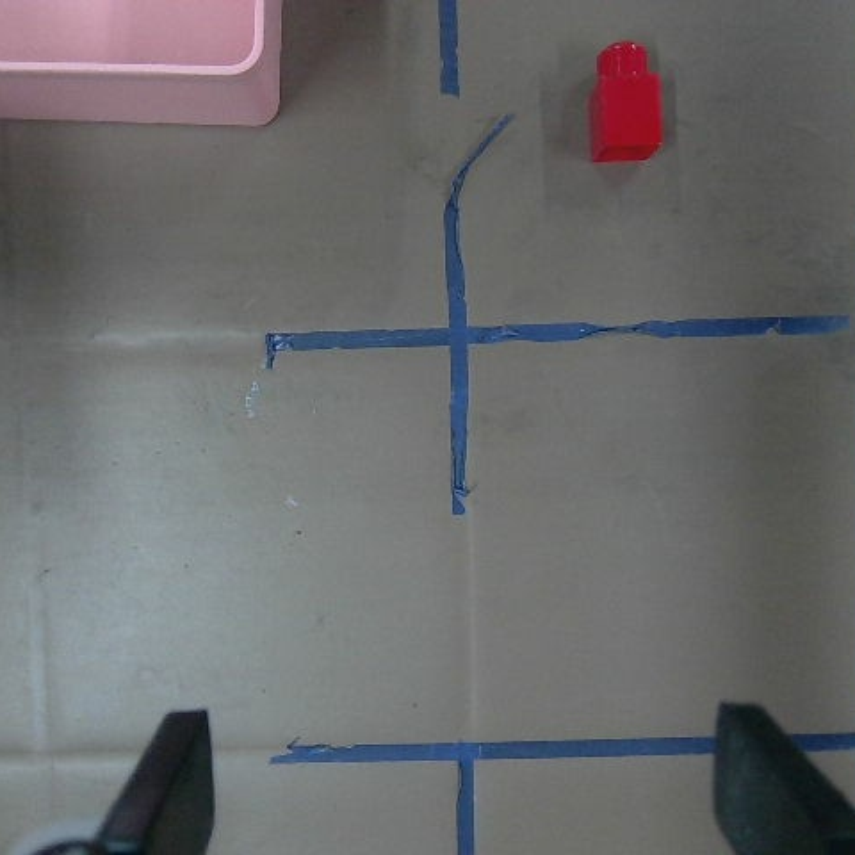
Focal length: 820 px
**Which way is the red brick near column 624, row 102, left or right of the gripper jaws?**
right

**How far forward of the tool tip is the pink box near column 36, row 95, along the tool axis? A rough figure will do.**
around 27 cm

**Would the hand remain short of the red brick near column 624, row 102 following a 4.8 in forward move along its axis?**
yep

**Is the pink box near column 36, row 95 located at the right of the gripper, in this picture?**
nope

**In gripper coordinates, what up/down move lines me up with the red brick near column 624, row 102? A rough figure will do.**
20 cm up

